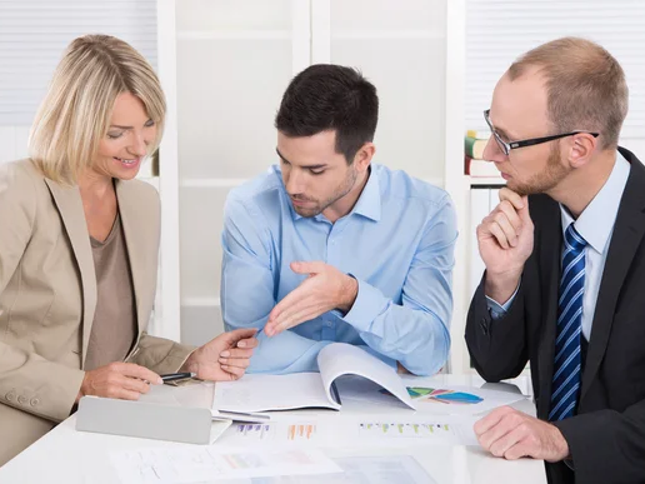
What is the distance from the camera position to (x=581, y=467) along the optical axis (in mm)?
1537

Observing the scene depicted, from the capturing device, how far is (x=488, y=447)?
146 cm

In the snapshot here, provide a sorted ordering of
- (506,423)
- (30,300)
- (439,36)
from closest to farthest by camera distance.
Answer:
(506,423) → (30,300) → (439,36)

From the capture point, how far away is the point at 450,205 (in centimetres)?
237

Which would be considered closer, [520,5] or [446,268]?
[446,268]

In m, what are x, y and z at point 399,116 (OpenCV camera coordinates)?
(0.31, -0.51, 3.78)

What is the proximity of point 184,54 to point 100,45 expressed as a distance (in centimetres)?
169

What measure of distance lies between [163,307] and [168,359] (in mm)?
1646

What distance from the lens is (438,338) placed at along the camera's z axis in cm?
212

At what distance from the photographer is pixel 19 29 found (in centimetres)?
426

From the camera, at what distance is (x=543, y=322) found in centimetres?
189

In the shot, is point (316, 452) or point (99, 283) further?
point (99, 283)

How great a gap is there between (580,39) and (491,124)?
0.25m

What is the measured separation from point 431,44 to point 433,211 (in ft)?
5.26

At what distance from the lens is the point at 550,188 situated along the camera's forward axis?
187 cm

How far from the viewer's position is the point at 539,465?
144 cm

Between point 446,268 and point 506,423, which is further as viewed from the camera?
point 446,268

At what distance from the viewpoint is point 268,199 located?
7.62 ft

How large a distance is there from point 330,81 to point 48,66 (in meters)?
2.42

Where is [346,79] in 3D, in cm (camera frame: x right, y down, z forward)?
(6, -41, 232)

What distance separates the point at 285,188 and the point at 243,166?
1556mm

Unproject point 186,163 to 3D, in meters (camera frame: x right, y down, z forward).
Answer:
(-0.56, -0.32, 3.80)

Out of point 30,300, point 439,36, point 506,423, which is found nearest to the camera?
point 506,423
